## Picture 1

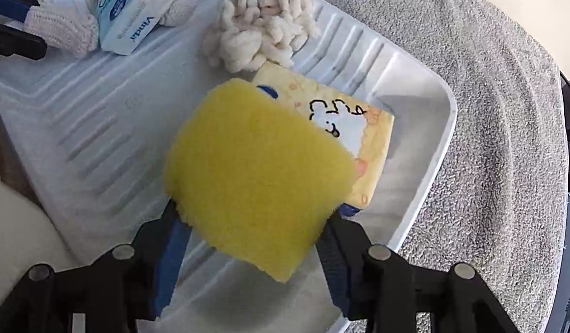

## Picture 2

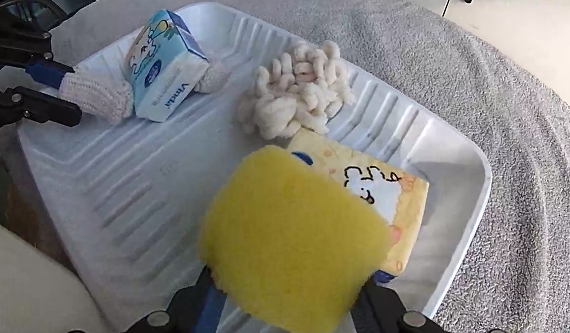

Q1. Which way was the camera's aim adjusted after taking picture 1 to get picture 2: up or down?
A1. up

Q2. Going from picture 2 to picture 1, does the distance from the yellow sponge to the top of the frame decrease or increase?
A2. decrease

